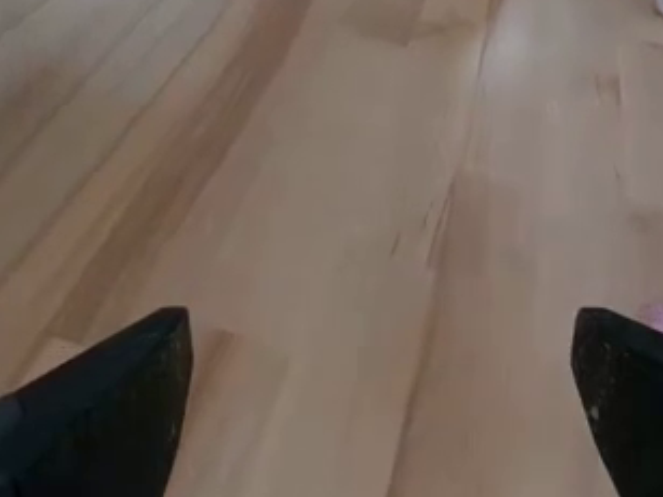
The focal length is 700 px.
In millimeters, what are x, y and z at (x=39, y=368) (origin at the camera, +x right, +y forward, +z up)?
(-106, 253, -44)

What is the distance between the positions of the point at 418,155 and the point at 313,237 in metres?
0.088

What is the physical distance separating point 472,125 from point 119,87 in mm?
196

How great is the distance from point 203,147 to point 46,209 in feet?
0.267

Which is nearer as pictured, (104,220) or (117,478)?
(117,478)

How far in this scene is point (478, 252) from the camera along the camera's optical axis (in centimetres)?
33.1

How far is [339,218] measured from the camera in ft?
1.082

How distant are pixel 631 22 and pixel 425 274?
333 millimetres

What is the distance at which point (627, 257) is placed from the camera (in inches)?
13.74

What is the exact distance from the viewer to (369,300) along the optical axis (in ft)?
0.986

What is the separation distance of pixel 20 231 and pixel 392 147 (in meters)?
0.188

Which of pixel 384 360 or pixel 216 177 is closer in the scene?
pixel 384 360

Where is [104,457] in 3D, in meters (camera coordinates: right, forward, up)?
(-0.024, 0.075, -0.022)

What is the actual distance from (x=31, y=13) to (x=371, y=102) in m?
0.202

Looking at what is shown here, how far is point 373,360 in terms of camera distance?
281 millimetres

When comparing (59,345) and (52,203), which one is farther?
(52,203)

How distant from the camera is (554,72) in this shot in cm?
45.4

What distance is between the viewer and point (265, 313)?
0.287 m

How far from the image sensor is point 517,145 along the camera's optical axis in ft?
1.288

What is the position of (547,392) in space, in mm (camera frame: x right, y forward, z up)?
(88, 286, -59)

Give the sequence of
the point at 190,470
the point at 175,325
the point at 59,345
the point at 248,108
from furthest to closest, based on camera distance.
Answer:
the point at 248,108
the point at 59,345
the point at 190,470
the point at 175,325

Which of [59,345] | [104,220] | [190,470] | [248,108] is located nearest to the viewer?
[190,470]

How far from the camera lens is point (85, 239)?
0.969ft
